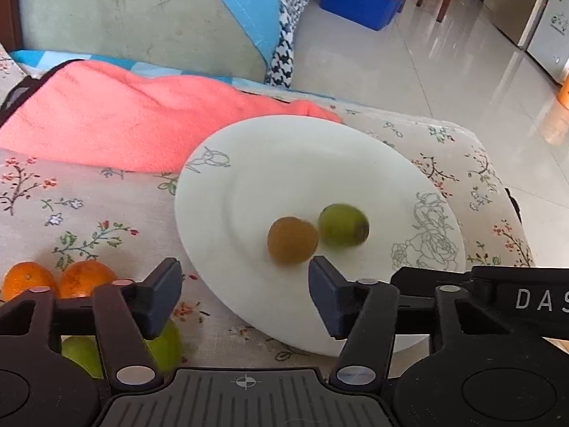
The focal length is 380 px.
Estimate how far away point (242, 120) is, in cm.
30.5
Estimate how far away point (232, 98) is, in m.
0.32
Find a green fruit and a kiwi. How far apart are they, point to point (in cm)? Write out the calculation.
Green fruit: at (343, 225), depth ≈ 22.9 cm
Kiwi: at (292, 239), depth ≈ 21.4 cm
Difference in the image plane ≈ 3.4 cm
Depth difference = 22.9 - 21.4 = 1.5 cm
Distance = sqrt(difference in the image plane^2 + depth difference^2) = sqrt(3.4^2 + 1.5^2) = 3.7 cm
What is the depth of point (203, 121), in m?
0.29
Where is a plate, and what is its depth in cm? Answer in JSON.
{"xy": [259, 170], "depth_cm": 27.3}
